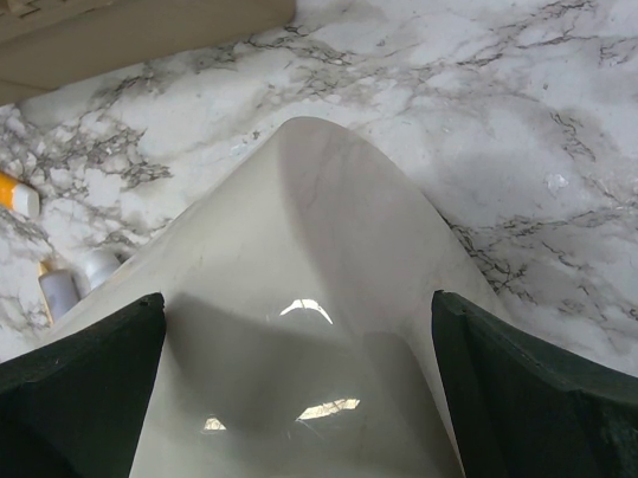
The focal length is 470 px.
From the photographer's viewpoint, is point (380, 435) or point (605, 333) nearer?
point (380, 435)

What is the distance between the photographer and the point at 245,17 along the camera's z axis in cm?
35.5

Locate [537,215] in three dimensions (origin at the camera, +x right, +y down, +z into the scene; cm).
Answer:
(15.2, -1.6, 31.9)

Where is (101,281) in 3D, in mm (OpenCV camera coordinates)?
(-241, 47, 512)

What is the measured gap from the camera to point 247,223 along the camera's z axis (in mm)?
142

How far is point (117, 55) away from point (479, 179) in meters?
0.332

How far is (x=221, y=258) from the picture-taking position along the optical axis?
14.2 centimetres

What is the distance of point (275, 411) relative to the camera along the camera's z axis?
125 mm

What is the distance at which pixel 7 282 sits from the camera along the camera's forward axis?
58.8 centimetres

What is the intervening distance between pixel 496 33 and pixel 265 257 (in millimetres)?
277

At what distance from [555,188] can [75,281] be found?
1.638ft

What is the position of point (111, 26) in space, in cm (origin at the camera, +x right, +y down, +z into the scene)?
(-15.4, -15.8, 34.4)

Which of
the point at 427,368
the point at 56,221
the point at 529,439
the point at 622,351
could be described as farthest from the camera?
the point at 56,221

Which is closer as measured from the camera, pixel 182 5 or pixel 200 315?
pixel 200 315

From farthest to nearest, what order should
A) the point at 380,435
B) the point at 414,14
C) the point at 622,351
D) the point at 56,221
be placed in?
the point at 56,221 → the point at 414,14 → the point at 622,351 → the point at 380,435

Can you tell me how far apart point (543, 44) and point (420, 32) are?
0.086 metres

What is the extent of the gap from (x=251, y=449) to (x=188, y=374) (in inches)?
1.12

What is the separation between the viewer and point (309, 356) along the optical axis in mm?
122

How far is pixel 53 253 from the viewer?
54.5 centimetres

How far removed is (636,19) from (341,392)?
31.1cm

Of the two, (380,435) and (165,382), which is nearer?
(380,435)

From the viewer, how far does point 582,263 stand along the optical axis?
309mm

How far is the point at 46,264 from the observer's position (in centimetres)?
55.0
